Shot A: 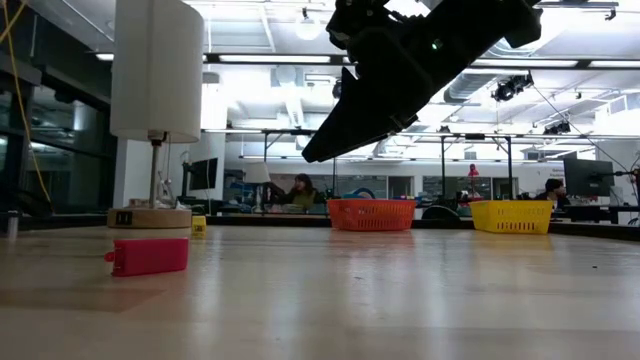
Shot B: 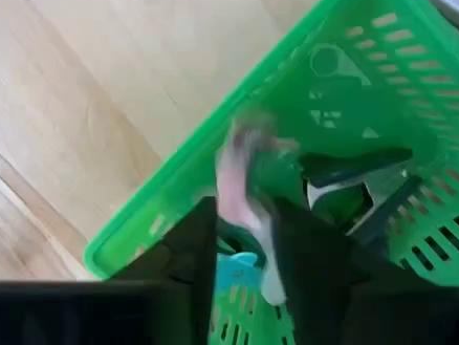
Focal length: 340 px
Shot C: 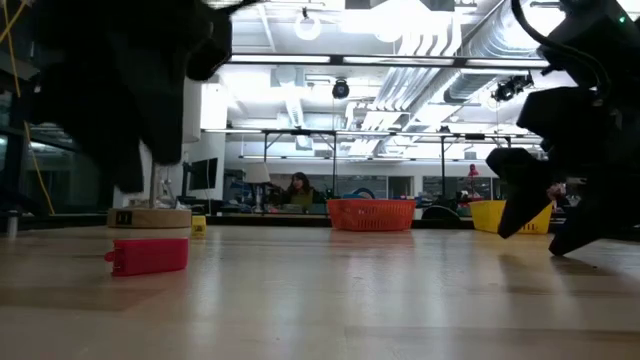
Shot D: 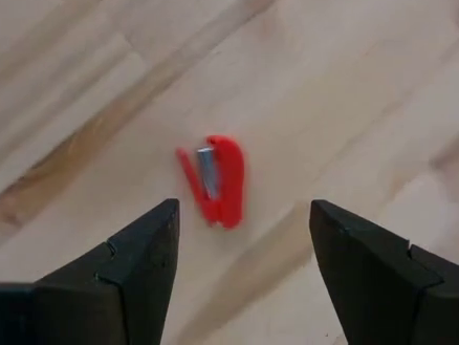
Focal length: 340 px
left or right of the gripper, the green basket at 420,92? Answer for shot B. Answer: right
